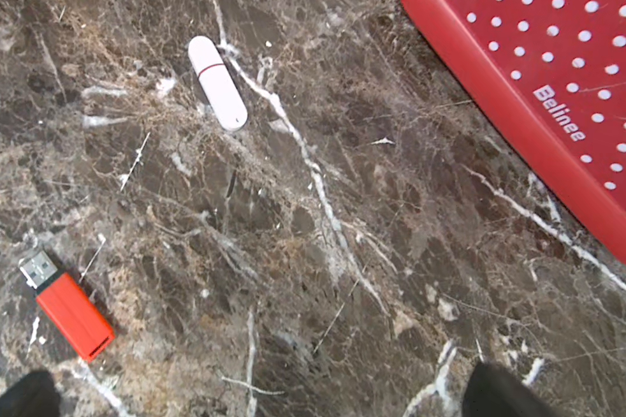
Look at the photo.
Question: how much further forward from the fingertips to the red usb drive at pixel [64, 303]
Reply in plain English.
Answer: The along-axis distance from the fingertips to the red usb drive at pixel [64, 303] works out to 8.8 centimeters.

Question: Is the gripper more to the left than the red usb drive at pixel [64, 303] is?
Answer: nope

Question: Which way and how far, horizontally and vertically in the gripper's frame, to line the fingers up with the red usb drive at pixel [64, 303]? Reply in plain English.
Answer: The sideways and vertical offset from the gripper's axis to the red usb drive at pixel [64, 303] is 9.7 centimeters left and 6.5 centimeters down.

